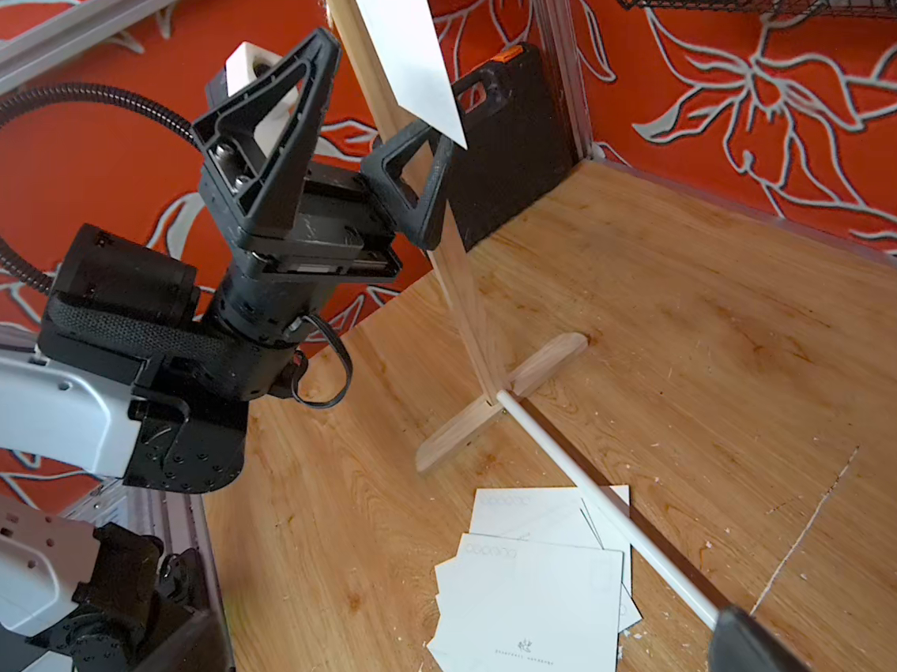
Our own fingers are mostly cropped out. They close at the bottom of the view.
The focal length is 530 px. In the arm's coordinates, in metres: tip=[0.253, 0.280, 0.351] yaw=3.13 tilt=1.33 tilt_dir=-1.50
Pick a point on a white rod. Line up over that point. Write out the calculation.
White rod: at (627, 523)
Where the gripper would land: below the image
Offset right in the image ≈ 0.029 m
Offset up in the image ≈ 0.191 m
Image right, in the arm's axes = (cos(yaw), sin(yaw)) = (cos(3.13), sin(3.13)) = (-1.000, 0.012)
Image up, in the arm's axes = (-sin(yaw), cos(yaw)) = (-0.012, -1.000)
Move = offset right · image right + offset up · image up = 0.029 · (-1.000, 0.012) + 0.191 · (-0.012, -1.000) = (-0.031, -0.191) m
Target = tip + move = (0.253, 0.280) + (-0.031, -0.191) = (0.222, 0.089) m
Distance to move = √((-0.031)² + (-0.191)²) = 0.193 m
Lined up already (within 0.02 m)? 0.193 ≥ 0.02, so no
